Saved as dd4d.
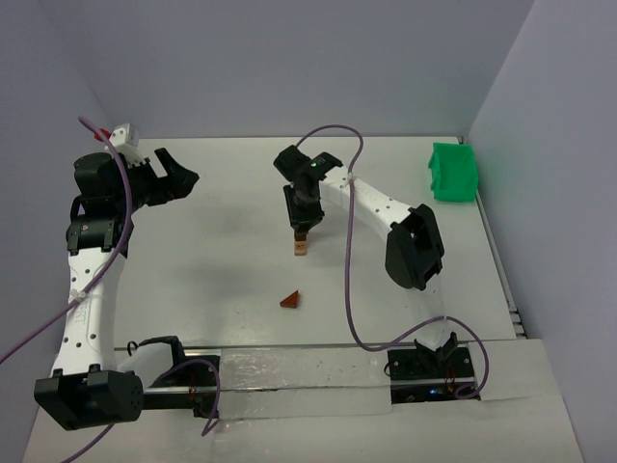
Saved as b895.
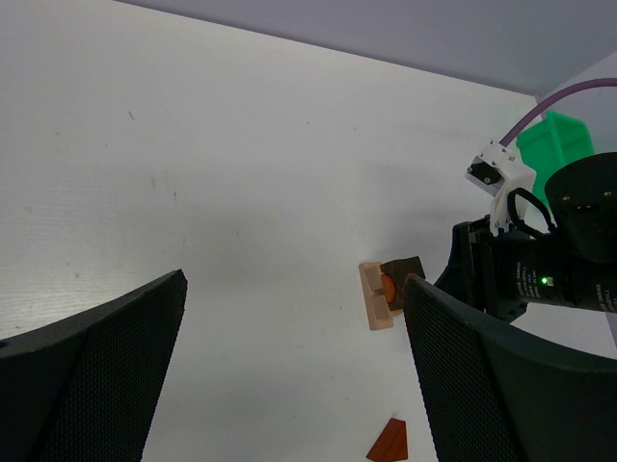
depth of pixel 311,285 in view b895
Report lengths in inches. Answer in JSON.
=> {"result_in": 19.1}
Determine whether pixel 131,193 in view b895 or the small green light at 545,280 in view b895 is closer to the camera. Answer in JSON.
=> {"result": "small green light at 545,280 in view b895"}
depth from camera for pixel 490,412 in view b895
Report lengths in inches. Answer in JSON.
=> {"result_in": 3.0}
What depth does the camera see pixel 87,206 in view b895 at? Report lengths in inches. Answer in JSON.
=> {"result_in": 15.7}
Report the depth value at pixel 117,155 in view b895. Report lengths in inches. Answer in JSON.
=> {"result_in": 16.8}
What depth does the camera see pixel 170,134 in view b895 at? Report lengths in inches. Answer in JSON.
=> {"result_in": 18.2}
